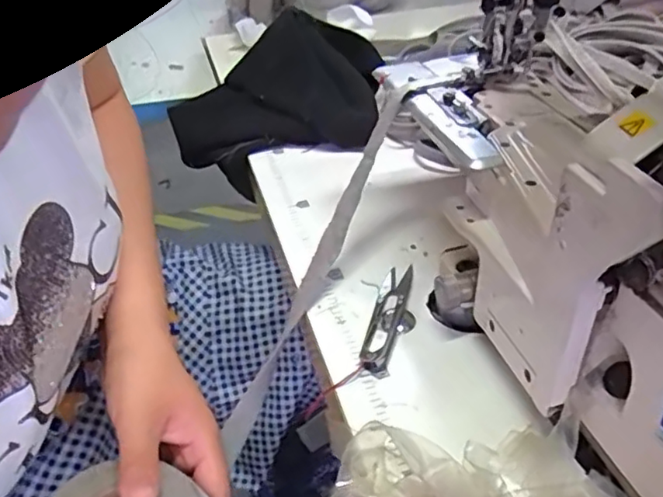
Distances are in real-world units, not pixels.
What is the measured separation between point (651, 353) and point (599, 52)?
33.7 centimetres

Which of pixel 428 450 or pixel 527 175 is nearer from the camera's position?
pixel 428 450

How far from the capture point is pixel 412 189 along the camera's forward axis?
1.842 feet

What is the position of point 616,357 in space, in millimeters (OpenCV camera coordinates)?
(146, 56, 312)

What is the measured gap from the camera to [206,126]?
0.636m

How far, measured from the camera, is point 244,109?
619mm

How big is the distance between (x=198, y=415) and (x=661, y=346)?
0.264 meters

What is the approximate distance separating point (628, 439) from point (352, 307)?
0.195 m

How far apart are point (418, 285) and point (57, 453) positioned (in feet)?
0.940

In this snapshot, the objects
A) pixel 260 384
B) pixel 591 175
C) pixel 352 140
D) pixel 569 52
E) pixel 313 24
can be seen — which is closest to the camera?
pixel 591 175

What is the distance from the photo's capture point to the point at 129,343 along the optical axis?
15.38 inches

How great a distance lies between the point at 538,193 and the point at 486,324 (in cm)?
9.4

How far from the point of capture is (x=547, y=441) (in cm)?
33.6

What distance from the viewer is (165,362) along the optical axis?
0.396 meters

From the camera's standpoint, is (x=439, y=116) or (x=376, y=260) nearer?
(x=439, y=116)

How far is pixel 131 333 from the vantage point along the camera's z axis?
0.395 meters

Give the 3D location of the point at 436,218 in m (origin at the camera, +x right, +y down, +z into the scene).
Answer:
(0.088, -0.025, 0.511)

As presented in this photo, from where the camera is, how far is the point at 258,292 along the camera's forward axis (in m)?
0.564

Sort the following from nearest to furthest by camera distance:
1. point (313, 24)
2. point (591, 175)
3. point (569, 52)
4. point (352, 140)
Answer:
1. point (591, 175)
2. point (569, 52)
3. point (352, 140)
4. point (313, 24)

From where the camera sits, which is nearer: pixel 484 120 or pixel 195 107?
pixel 484 120

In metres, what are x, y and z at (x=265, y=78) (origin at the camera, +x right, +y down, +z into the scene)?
(-0.068, -0.176, 0.632)

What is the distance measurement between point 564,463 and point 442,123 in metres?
0.213

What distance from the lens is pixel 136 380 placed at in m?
0.379
